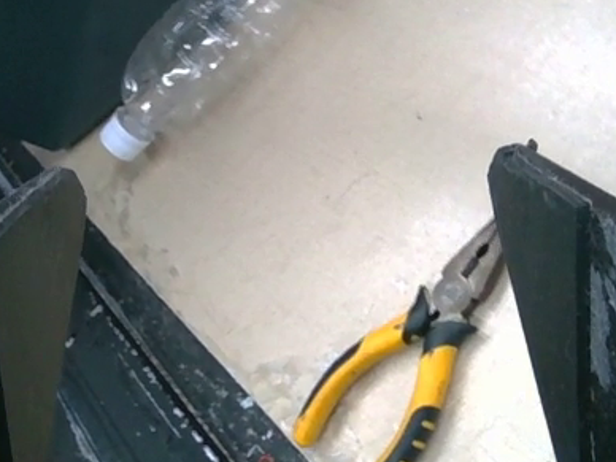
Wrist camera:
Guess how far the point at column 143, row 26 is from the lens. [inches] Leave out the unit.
17.1

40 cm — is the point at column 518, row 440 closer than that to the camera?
yes

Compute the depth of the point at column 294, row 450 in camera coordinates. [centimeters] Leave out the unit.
33.4

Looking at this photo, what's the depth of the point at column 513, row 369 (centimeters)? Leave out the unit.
29.8

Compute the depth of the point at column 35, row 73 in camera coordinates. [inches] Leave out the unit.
16.9

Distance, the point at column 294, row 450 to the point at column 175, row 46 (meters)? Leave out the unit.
0.247

